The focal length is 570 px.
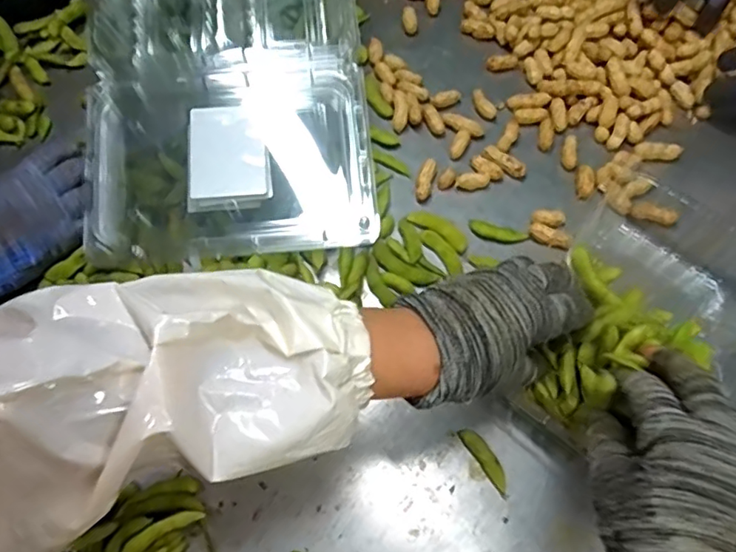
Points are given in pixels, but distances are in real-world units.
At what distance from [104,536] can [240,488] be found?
0.296 feet

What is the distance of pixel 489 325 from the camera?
0.299 m

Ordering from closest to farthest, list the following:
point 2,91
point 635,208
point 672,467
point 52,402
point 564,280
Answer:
1. point 52,402
2. point 672,467
3. point 564,280
4. point 635,208
5. point 2,91

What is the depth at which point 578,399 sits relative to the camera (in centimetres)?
35.5

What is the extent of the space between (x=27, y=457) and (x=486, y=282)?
235 millimetres

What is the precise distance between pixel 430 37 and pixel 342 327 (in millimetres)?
418

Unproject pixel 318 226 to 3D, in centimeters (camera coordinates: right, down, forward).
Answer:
(-3.9, -3.8, 44.5)

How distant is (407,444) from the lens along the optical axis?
1.337 ft

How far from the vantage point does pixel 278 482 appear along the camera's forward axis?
392 millimetres

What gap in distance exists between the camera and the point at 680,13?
54.5 centimetres

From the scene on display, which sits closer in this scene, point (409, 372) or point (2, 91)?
point (409, 372)

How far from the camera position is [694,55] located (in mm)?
543

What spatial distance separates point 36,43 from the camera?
571 mm

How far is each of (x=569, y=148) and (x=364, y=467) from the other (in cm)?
33.0

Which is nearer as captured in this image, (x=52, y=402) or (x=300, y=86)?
(x=52, y=402)

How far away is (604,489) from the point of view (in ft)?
0.950

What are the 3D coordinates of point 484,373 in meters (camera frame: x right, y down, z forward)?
(0.061, 0.051, 0.297)

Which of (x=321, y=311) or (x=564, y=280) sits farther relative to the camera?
(x=564, y=280)

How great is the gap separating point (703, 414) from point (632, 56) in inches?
15.15

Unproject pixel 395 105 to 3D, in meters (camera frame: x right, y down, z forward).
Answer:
(0.025, -0.158, 0.530)

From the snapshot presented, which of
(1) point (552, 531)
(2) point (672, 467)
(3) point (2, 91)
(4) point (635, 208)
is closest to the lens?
(2) point (672, 467)

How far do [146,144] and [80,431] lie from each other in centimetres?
33.4

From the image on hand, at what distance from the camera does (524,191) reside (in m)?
0.506
